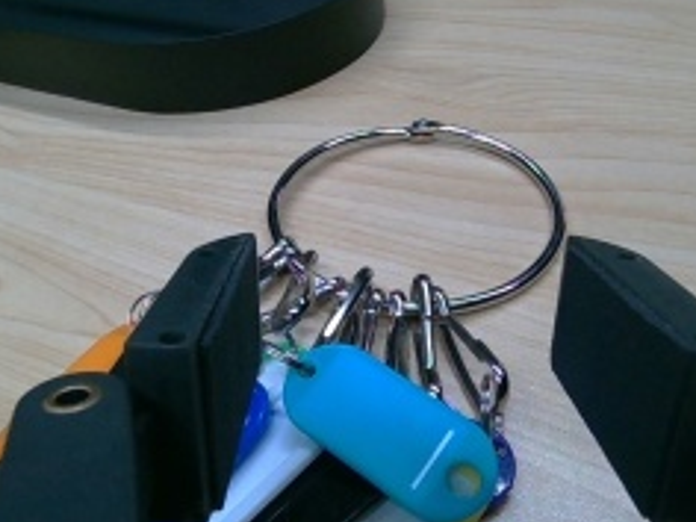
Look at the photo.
Q: In the real world, how wide is the blue tag @ (396, 435)?
A: around 2.0 cm
Q: What length does the blue tag @ (396, 435) have?
A: around 4.6 cm
Q: camera to the black tray @ (163, 10) distance pls
A: around 32.5 cm
Q: depth from camera for the blue tag @ (396, 435)
A: around 12.5 cm
